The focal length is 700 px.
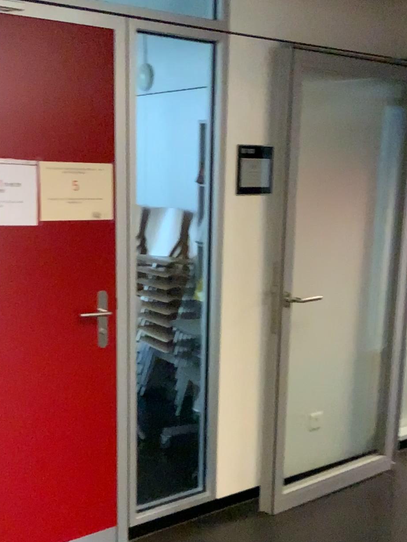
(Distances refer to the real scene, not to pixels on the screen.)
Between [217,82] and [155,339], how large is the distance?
192 cm

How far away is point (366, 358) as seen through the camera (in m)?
3.72

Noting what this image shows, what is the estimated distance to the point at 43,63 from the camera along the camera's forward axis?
2483 millimetres

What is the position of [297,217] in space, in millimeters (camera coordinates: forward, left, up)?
(3263, -431, 245)

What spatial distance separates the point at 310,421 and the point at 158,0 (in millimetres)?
3097

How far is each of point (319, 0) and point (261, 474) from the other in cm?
218

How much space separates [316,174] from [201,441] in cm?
135

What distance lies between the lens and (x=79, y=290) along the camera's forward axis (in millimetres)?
2680

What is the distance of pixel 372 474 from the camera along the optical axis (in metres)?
3.69

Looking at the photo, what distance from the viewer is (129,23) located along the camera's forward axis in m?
2.66

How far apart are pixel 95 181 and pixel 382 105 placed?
5.27 feet

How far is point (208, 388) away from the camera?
3.09 meters

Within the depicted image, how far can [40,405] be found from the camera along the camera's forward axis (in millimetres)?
2642

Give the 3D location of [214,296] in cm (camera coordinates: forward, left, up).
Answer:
(305, -5, -11)

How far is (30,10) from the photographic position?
7.91 feet

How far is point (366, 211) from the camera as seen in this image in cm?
356

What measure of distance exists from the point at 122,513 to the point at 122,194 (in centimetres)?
134

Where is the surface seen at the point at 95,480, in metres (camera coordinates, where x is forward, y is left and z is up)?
(2.84, 0.44, -0.86)
